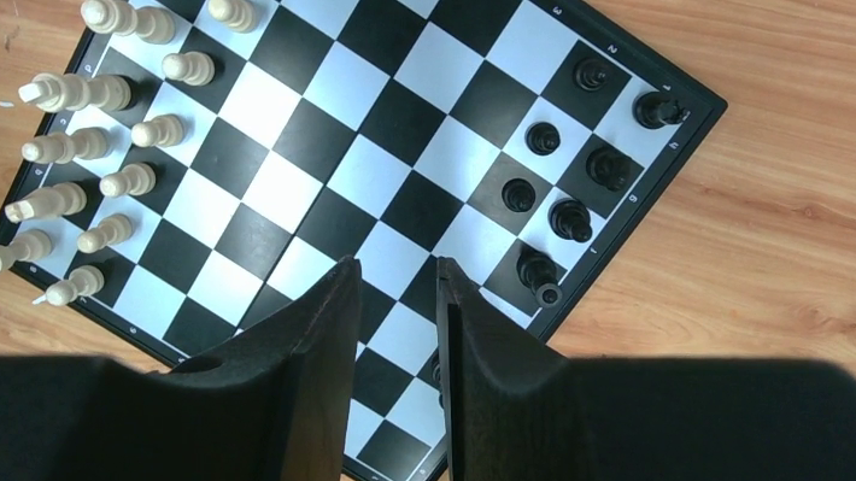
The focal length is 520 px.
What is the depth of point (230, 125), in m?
0.260
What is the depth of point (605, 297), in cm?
28.4
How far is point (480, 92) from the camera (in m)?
0.250
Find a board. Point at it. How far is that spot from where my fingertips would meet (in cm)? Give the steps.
Where the fingertips would meet: at (397, 267), depth ≈ 14.9 cm
Board: at (350, 154), depth ≈ 25.9 cm
Ahead = object depth − fingertip depth = 25.9 − 14.9 = 11.0 cm
Right of the fingertips ≈ -2.8 cm
Down from the fingertips ≈ -4.2 cm
Distance = √(ahead² + right² + down²) = √(11.0² + (-2.8)² + (-4.2)²) = 12.1 cm
